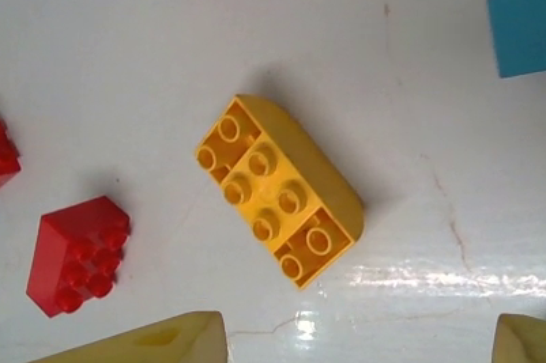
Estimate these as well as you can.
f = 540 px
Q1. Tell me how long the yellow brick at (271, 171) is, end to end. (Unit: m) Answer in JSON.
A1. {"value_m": 0.061}

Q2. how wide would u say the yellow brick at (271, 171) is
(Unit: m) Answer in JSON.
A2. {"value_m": 0.036}

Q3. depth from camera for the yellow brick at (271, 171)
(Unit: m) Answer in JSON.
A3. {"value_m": 0.176}

